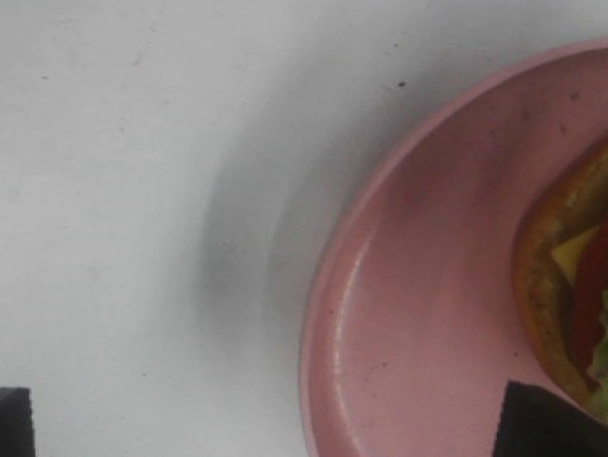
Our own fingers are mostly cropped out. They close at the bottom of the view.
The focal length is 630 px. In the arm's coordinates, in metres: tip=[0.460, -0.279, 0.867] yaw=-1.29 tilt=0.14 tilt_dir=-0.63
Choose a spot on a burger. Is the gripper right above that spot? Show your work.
Burger: at (590, 258)
Where the gripper would land: (224, 269)
Offset right in the picture ≈ 0.103 m
Offset up in the picture ≈ 0.016 m
Picture right, in the arm's axes = (cos(yaw), sin(yaw)) = (cos(-1.29), sin(-1.29)) = (0.277, -0.961)
Picture up, in the arm's axes = (-sin(yaw), cos(yaw)) = (0.961, 0.277)
Move = offset right × picture right + offset up × picture up = 0.103 × (0.277, -0.961) + 0.016 × (0.961, 0.277) = (0.044, -0.095) m
New position = tip + move = (0.460, -0.279) + (0.044, -0.095) = (0.504, -0.374) m
Distance to move = √(0.044² + (-0.095)²) = 0.105 m
Lined up (within 0.02 m)? 0.105 ≥ 0.02, so no
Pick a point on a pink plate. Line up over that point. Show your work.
Pink plate: at (414, 342)
Where the gripper would land: (224, 269)
Offset right in the picture ≈ 0.071 m
Offset up in the picture ≈ -0.030 m
Picture right, in the arm's axes = (cos(yaw), sin(yaw)) = (cos(-1.29), sin(-1.29)) = (0.277, -0.961)
Picture up, in the arm's axes = (-sin(yaw), cos(yaw)) = (0.961, 0.277)
Move = offset right × picture right + offset up × picture up = 0.071 × (0.277, -0.961) + (-0.030) × (0.961, 0.277) = (-0.009, -0.077) m
New position = tip + move = (0.460, -0.279) + (-0.009, -0.077) = (0.451, -0.356) m
Distance to move = √((-0.009)² + (-0.077)²) = 0.078 m
Lined up to begin with (within 0.02 m)? 0.078 ≥ 0.02, so no
